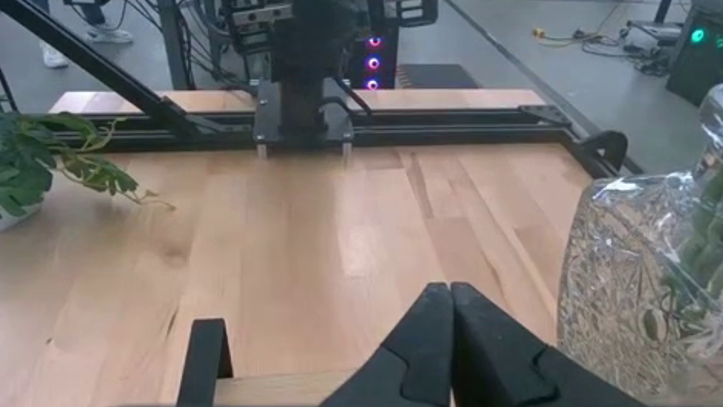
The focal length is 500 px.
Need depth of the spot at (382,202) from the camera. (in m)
0.56 m.

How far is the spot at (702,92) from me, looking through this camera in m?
2.93 m.

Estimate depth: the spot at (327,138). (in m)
0.64 m.

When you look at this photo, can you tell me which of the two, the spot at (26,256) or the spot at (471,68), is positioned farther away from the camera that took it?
The spot at (471,68).

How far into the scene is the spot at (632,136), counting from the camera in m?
2.59 m.

